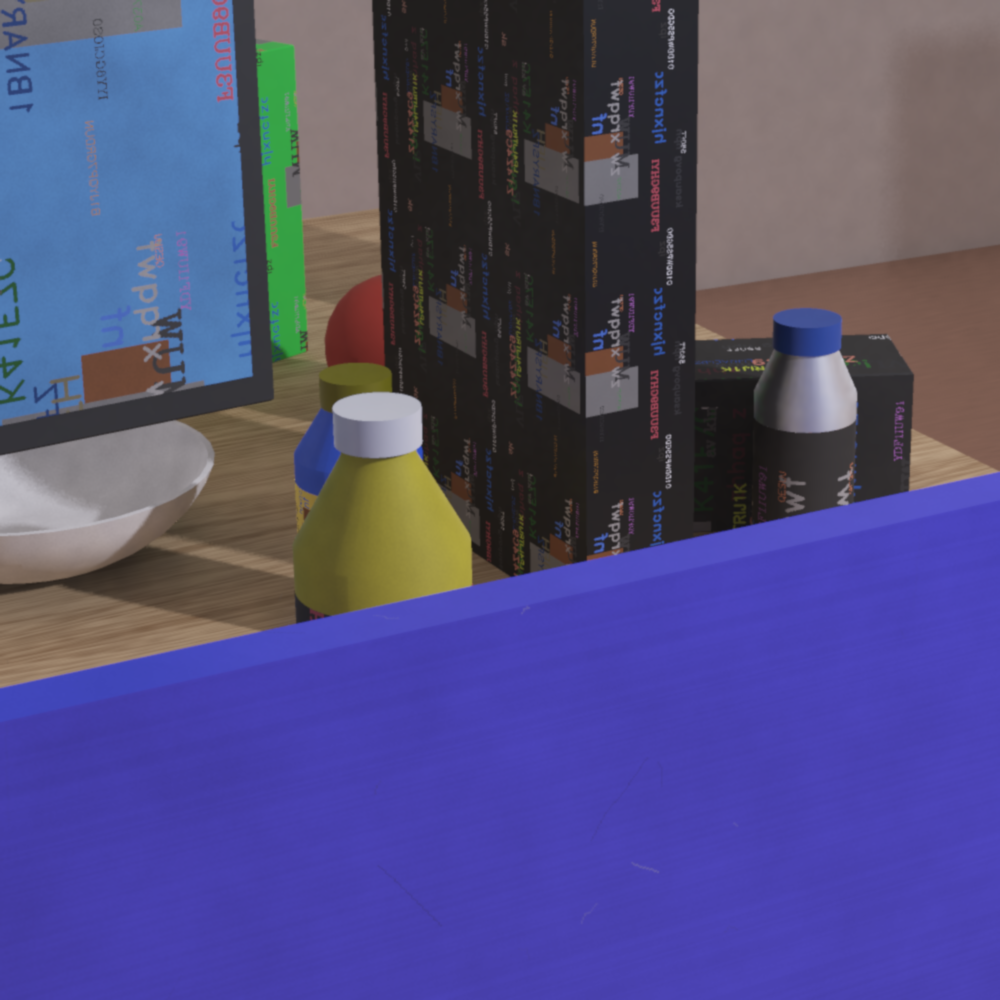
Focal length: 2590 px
**Question:** For this photo, is the spot at pixel (x=342, y=524) or the spot at pixel (x=654, y=519) closer to the camera? Answer in a sentence.
**Answer:** From the camera's viewpoint, the closer of the spot at pixel (x=342, y=524) and the spot at pixel (x=654, y=519) is the spot at pixel (x=342, y=524).

**Question:** The spot at pixel (x=888, y=595) and the spot at pixel (x=419, y=327): which is further from the camera? Answer in a sentence.
**Answer:** In terms of distance to the camera, between the spot at pixel (x=888, y=595) and the spot at pixel (x=419, y=327) the larger belongs to the spot at pixel (x=419, y=327).

**Question:** The bottle at (x=803, y=420): less than 2000 millimetres from camera?
**Answer:** Yes.

**Question:** The spot at pixel (x=113, y=372) is how far from the camera? Answer in a sentence.
**Answer:** The range from the camera to the spot at pixel (x=113, y=372) is 962 millimetres.

**Question:** From the camera, how far is the spot at pixel (x=386, y=240)? Answer in a sentence.
**Answer:** The distance from the camera to the spot at pixel (x=386, y=240) is 1201 millimetres.

**Question:** Can you measure the bottle at (x=803, y=420) to the spot at pixel (x=342, y=524)? Answer in a sentence.
**Answer:** distance from the bottle at (x=803, y=420) to the spot at pixel (x=342, y=524) is roughly 320 millimetres

**Question:** Report the depth value at the spot at pixel (x=0, y=681). Answer in a sentence.
**Answer:** The range from the camera to the spot at pixel (x=0, y=681) is 1063 millimetres.

